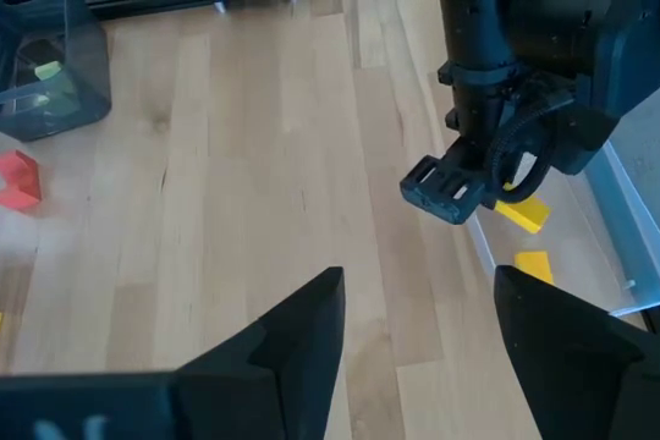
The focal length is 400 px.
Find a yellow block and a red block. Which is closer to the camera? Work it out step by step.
Yellow block: pixel (538, 213), depth ≈ 36.7 cm
Red block: pixel (18, 196), depth ≈ 44.5 cm
Compare the depths: 36.7 < 44.5
Closer to the camera: yellow block
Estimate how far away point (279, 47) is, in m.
0.54
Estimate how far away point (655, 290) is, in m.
0.37
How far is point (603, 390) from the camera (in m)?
0.06
